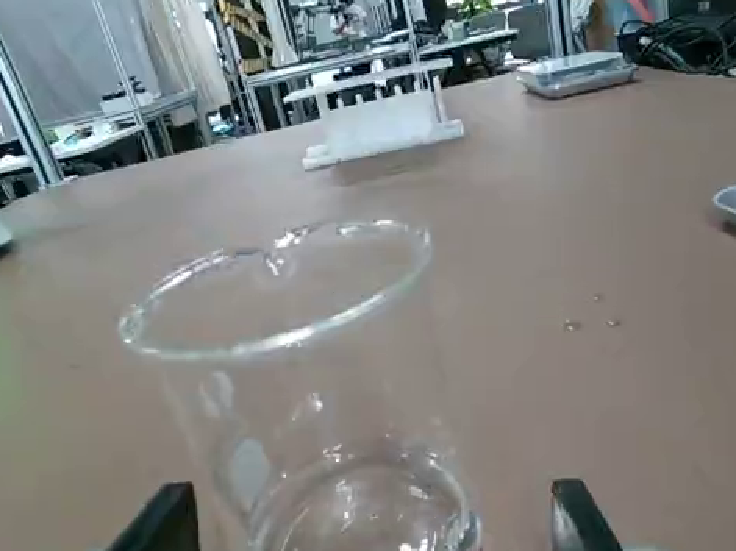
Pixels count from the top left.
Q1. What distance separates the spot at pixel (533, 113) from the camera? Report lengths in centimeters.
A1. Maybe 83.0 centimeters.

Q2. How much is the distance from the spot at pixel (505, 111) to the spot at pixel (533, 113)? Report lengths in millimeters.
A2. I'd say 72 millimeters.

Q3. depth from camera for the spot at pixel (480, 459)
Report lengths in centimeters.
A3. Depth: 21.6 centimeters.

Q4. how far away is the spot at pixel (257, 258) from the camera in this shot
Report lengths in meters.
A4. That's 0.186 meters.

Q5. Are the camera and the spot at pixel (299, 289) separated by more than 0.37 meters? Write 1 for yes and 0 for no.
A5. 0

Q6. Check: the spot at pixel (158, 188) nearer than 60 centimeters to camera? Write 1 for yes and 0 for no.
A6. 0

